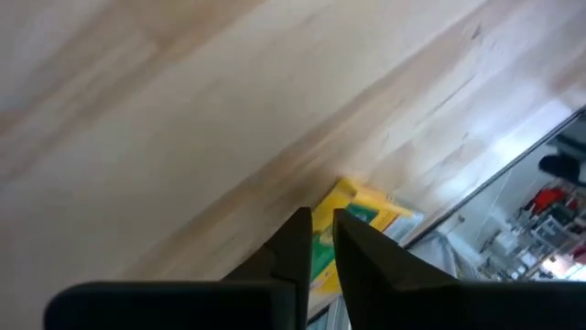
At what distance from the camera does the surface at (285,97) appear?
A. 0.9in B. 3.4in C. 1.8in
B
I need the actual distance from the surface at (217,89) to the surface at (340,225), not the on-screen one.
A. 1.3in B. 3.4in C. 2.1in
C
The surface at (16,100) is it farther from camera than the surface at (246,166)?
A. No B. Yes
A
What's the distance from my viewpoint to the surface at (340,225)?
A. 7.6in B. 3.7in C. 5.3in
B
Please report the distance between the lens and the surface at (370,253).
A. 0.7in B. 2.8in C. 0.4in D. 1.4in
B
